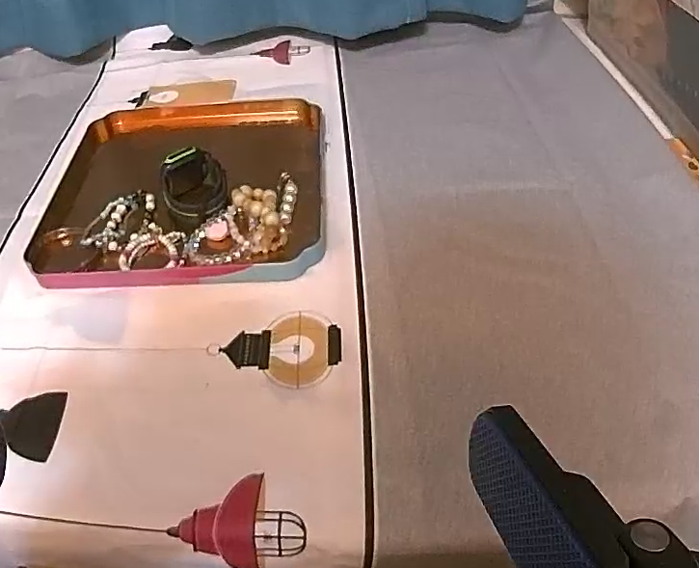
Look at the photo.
The distance between the camera and the surface at (159,320) comes out to 418 millimeters.
Looking through the camera, the surface at (314,278) is about 445 millimeters away.
Of the surface at (239,99) and the surface at (8,372), the one with the larger depth is the surface at (239,99).
